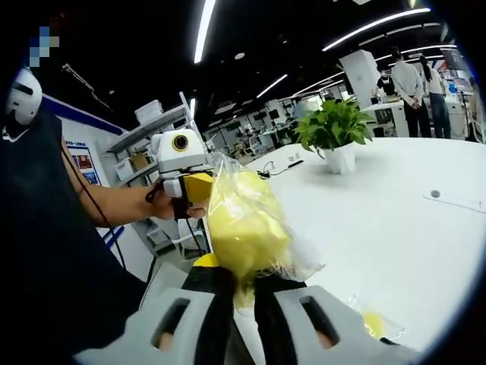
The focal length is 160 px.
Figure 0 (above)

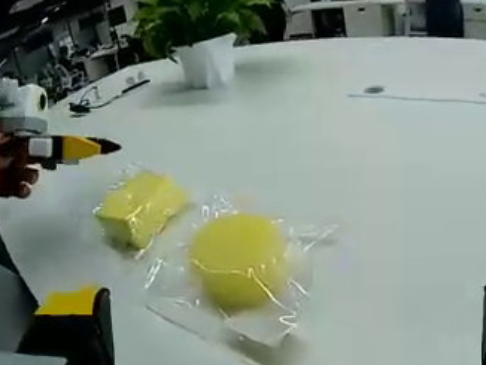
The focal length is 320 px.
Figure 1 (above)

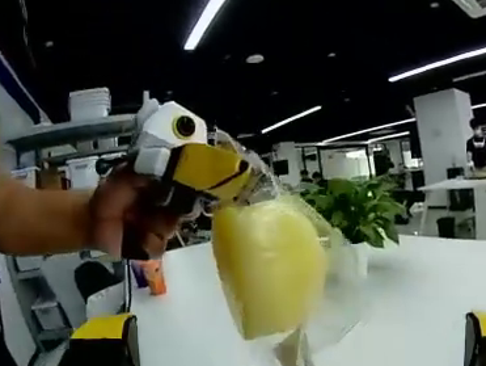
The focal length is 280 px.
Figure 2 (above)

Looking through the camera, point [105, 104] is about 2.23 meters away.
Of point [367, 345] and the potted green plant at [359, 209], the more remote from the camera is the potted green plant at [359, 209].
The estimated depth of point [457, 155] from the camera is 4.21 meters.
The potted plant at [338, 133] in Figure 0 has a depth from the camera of 0.47 meters.
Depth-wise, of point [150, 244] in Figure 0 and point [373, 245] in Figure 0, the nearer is point [373, 245] in Figure 0.
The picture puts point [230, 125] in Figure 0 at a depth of 5.73 meters.
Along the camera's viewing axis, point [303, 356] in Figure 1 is 0.19 meters out.
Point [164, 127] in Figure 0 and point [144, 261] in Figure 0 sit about 2.17 meters from each other.
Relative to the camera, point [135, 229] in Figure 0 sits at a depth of 1.92 meters.
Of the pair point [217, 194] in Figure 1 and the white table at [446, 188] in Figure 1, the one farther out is point [217, 194] in Figure 1.
